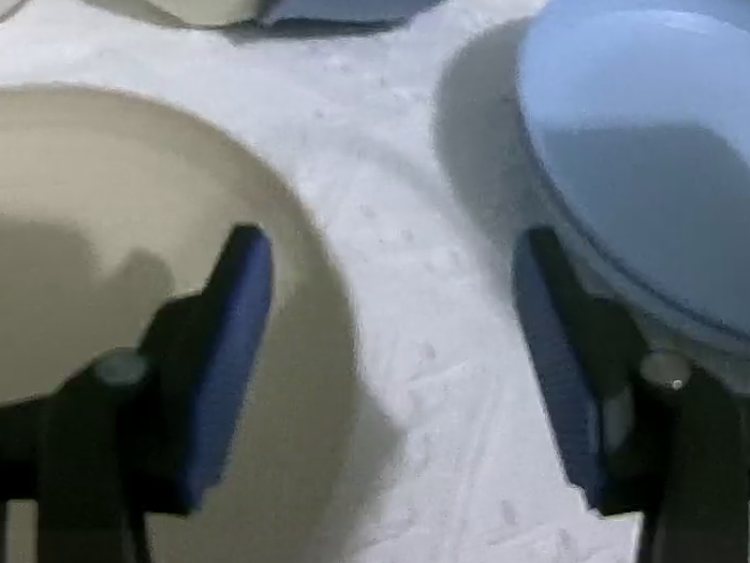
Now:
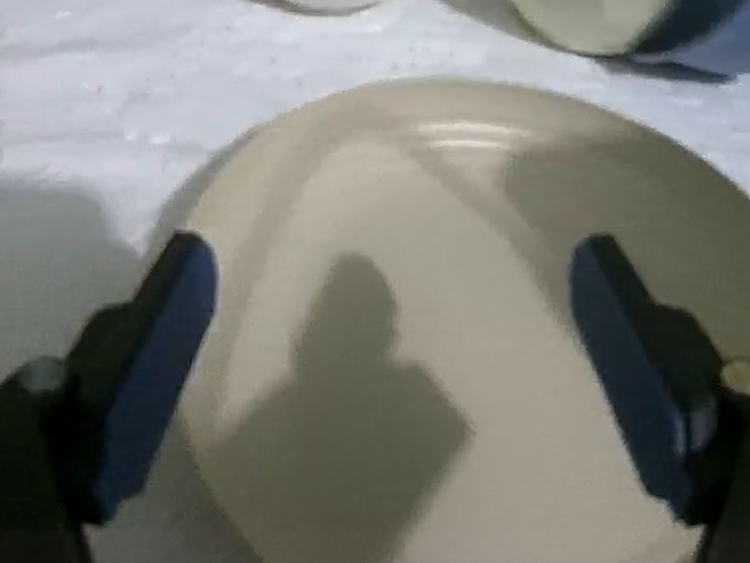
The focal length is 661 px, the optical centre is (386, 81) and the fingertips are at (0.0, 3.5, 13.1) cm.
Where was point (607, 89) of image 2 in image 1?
[219, 64]
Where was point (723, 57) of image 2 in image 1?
[347, 3]
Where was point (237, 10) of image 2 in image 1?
out of view
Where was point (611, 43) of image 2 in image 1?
[225, 12]
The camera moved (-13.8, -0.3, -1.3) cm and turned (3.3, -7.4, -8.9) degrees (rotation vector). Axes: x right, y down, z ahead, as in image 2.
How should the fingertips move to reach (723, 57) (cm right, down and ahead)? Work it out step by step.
Same point in image 1: (347, 3)
Lens distortion: too large to triangulate
Depth ≈ 27.6 cm
Right of the camera ≈ 15.6 cm
Down from the camera ≈ -1.1 cm
From the fingertips = (right, down, depth) − fingertips = (15.6, -1.1, 27.6) − (0.0, 3.5, 13.1) = (15.6, -4.6, 14.5) cm
Would the fingertips close on that exact spot? no
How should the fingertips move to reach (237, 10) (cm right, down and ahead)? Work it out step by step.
Same point in image 1: out of view, so can't triangulate
Depth ≈ 30.0 cm
Right of the camera ≈ -6.9 cm
Down from the camera ≈ -3.3 cm
From the fingertips = (right, down, depth) − fingertips = (-6.9, -3.3, 30.0) − (0.0, 3.5, 13.1) = (-6.9, -6.8, 16.9) cm
Would the fingertips close on that exact spot? no
